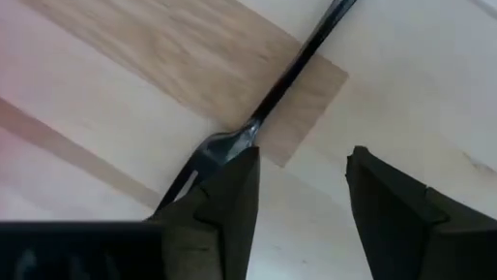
Q: What lateral offset separates the dark fork from the gripper's fingertips? Roughly is fine.
A: Left: 3 cm.
